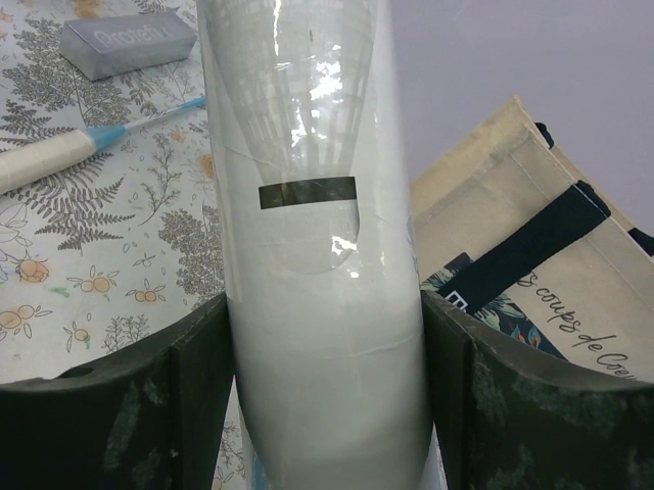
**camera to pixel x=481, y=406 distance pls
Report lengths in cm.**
around 8.2 cm

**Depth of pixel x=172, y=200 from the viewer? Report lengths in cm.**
around 39.1 cm

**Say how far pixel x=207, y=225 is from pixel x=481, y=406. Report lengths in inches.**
around 14.2 in

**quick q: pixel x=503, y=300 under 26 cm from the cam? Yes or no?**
no

